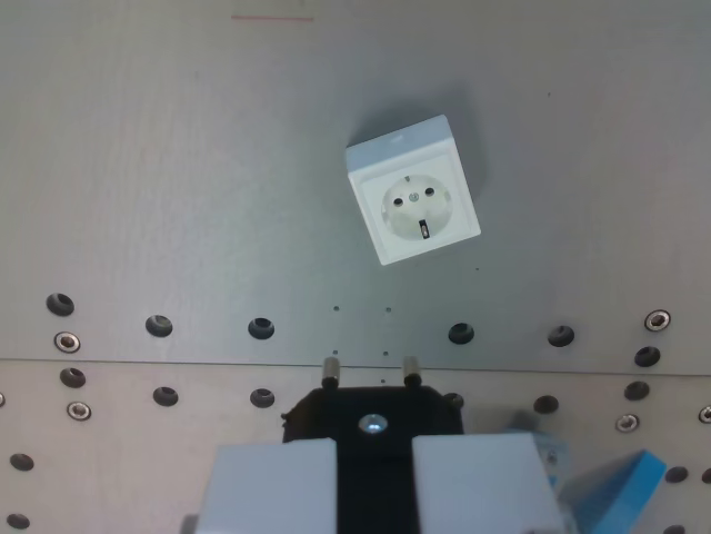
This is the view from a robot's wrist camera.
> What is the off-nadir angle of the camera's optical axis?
28°
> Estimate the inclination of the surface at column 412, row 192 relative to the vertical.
76°
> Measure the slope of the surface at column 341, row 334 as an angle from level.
0°
